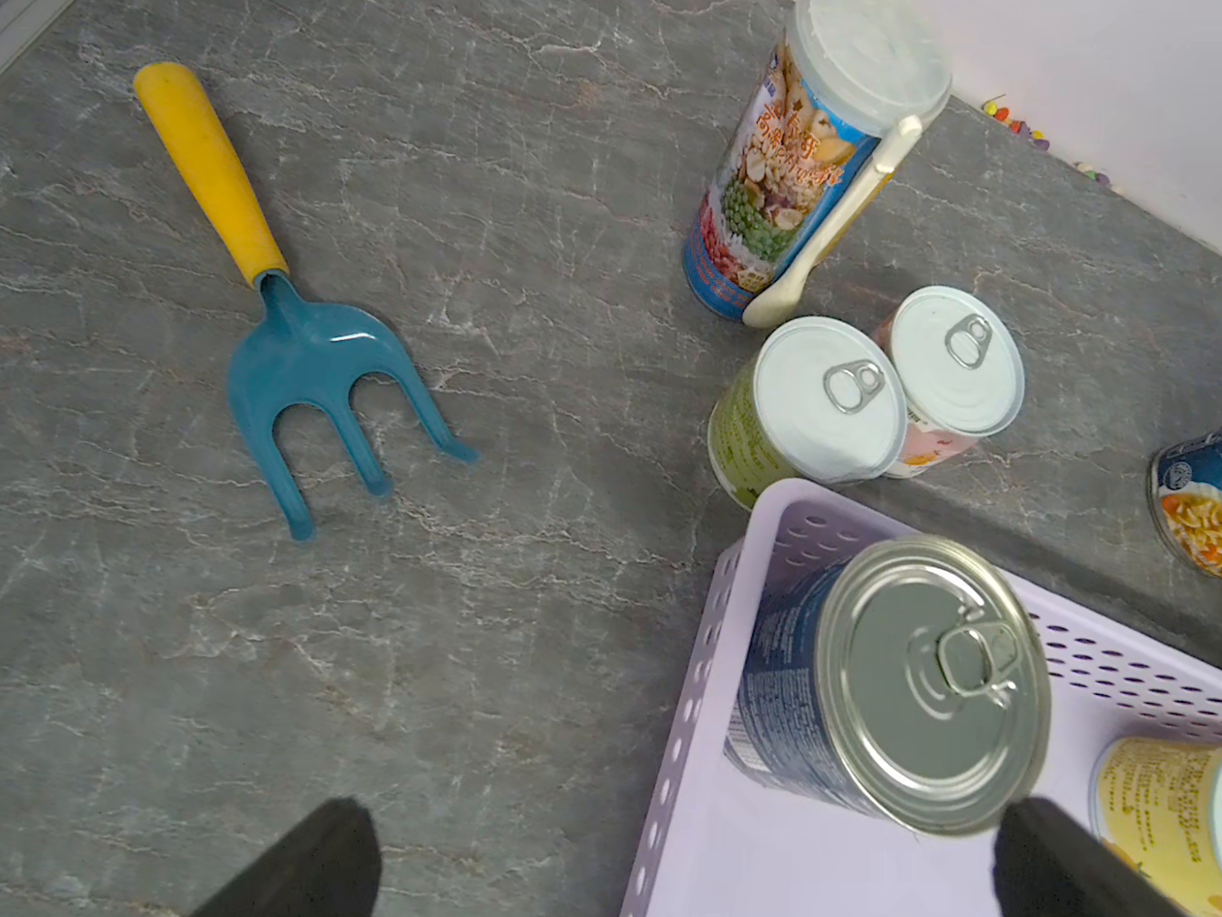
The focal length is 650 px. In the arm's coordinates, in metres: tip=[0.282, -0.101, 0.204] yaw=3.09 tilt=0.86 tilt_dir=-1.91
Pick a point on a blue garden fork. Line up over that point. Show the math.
Blue garden fork: at (314, 347)
Where the gripper would land: (525, 756)
Offset right in the picture ≈ -0.102 m
Offset up in the picture ≈ 0.154 m
Picture right, in the arm's axes = (cos(yaw), sin(yaw)) = (cos(3.09), sin(3.09)) = (-0.999, 0.052)
Picture up, in the arm's axes = (-sin(yaw), cos(yaw)) = (-0.052, -0.999)
Move = offset right × picture right + offset up × picture up = -0.102 × (-0.999, 0.052) + 0.154 × (-0.052, -0.999) = (0.094, -0.159) m
New position = tip + move = (0.282, -0.101) + (0.094, -0.159) = (0.376, -0.260) m
Length of the move = √(0.094² + (-0.159)²) = 0.185 m
Lined up before moving (within 0.02 m)? 0.185 ≥ 0.02, so no
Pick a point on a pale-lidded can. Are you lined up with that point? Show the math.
Pale-lidded can: at (890, 715)
Where the gripper would land: (525, 756)
Offset right in the picture ≈ 0.093 m
Offset up in the picture ≈ 0.015 m
Picture right, in the arm's axes = (cos(yaw), sin(yaw)) = (cos(3.09), sin(3.09)) = (-0.999, 0.052)
Picture up, in the arm's axes = (-sin(yaw), cos(yaw)) = (-0.052, -0.999)
Move = offset right × picture right + offset up × picture up = 0.093 × (-0.999, 0.052) + 0.015 × (-0.052, -0.999) = (-0.094, -0.010) m
New position = tip + move = (0.282, -0.101) + (-0.094, -0.010) = (0.188, -0.111) m
Length of the move = √((-0.094)² + (-0.010)²) = 0.095 m
Lined up (within 0.02 m)? 0.095 ≥ 0.02, so no
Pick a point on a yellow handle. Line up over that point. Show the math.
Yellow handle: at (172, 97)
Where the gripper would land: (525, 756)
Offset right in the picture ≈ -0.171 m
Offset up in the picture ≈ 0.250 m
Picture right, in the arm's axes = (cos(yaw), sin(yaw)) = (cos(3.09), sin(3.09)) = (-0.999, 0.052)
Picture up, in the arm's axes = (-sin(yaw), cos(yaw)) = (-0.052, -0.999)
Move = offset right × picture right + offset up × picture up = -0.171 × (-0.999, 0.052) + 0.250 × (-0.052, -0.999) = (0.158, -0.259) m
New position = tip + move = (0.282, -0.101) + (0.158, -0.259) = (0.440, -0.360) m
Length of the move = √(0.158² + (-0.259)²) = 0.303 m
Lined up before moving (within 0.02 m)? 0.303 ≥ 0.02, so no
